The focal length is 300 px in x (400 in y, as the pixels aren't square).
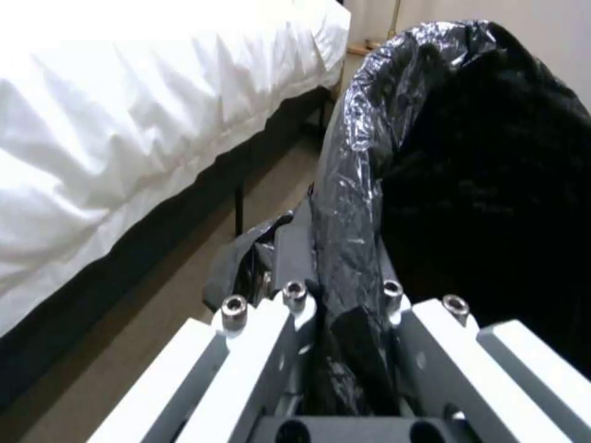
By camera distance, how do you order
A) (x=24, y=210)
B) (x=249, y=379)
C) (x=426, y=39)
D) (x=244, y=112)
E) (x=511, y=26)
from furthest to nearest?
(x=511, y=26)
(x=244, y=112)
(x=24, y=210)
(x=426, y=39)
(x=249, y=379)

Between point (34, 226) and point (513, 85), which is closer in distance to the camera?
point (513, 85)

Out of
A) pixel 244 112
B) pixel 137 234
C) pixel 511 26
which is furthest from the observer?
pixel 511 26

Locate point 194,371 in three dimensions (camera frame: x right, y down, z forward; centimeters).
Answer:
(-2.5, 2.9, 7.4)

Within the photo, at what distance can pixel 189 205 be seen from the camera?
2.147 ft

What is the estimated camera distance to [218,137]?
640mm

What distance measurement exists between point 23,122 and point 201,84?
0.28 metres

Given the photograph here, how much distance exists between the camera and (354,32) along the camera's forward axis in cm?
162.6

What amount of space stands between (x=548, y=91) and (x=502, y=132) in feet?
0.08

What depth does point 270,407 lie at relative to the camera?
77 mm

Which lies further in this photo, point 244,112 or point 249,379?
point 244,112

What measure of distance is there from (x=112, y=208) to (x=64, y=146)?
98 mm

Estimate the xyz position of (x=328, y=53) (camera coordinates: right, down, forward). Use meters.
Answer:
(0.128, -0.458, 1.115)

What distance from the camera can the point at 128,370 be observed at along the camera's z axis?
25.80 inches

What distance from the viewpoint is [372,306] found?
0.292 ft

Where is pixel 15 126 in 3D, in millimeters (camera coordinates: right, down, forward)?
(-282, -69, 301)

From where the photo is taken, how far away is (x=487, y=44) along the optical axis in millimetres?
136

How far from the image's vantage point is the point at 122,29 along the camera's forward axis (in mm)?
410

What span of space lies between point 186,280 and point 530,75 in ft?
2.78

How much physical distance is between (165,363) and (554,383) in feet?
0.29

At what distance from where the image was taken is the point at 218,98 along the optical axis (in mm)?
582

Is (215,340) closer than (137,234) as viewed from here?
Yes

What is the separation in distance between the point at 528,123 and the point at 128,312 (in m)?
0.83
